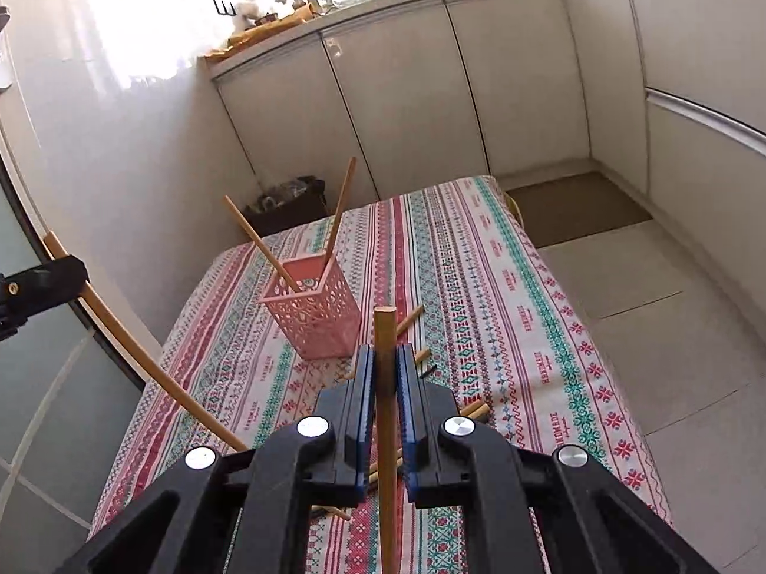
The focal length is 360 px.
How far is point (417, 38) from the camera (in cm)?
95.4
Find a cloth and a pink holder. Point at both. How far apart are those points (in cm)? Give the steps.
Cloth: at (508, 342), depth ≈ 34.4 cm
Pink holder: at (319, 318), depth ≈ 37.3 cm
Offset in the image plane ≈ 19.4 cm
Depth offset = 37.3 - 34.4 = 2.9 cm
Distance = sqrt(offset in the image plane^2 + depth offset^2) = sqrt(19.4^2 + 2.9^2) = 19.6 cm
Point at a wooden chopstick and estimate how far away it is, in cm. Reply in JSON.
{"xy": [263, 246], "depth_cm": 40.1}
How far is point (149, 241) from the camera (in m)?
0.683
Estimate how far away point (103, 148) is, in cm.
56.2
